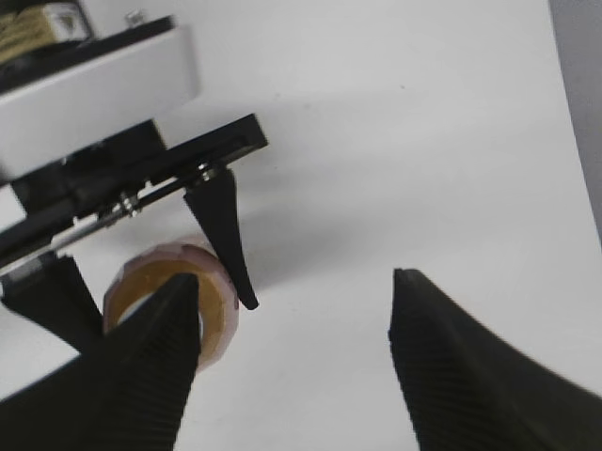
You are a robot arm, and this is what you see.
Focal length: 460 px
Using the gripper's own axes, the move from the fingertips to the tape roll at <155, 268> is 6 cm to the left, 4 cm down and 9 cm forward.
